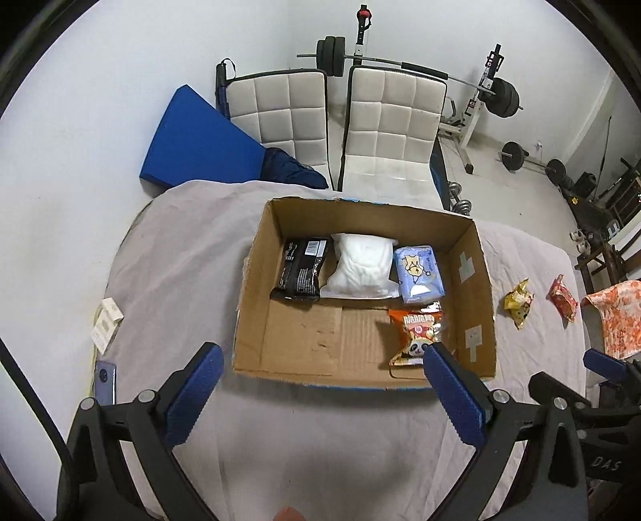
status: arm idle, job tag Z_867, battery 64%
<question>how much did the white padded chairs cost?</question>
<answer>can't tell from the photo</answer>
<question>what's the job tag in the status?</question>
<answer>Z_867</answer>
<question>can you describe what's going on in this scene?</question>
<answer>an open cardboard box holding several packets sits on a surface covered with a pale cloth, with a couple more small snack packets lying to its right. two padded white chairs stand behind it, and there's a barbell on a rack and other weights further back. dark gripper parts with blue pads show at the bottom.</answer>
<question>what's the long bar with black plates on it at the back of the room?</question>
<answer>a barbell</answer>
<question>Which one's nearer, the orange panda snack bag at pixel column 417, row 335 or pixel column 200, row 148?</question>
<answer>The orange panda snack bag at pixel column 417, row 335</answer>
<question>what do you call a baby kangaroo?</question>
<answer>a joey</answer>
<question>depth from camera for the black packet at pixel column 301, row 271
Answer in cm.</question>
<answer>37.8 cm</answer>
